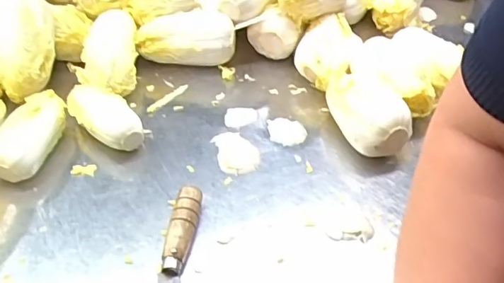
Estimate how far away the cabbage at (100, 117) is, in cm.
58.1
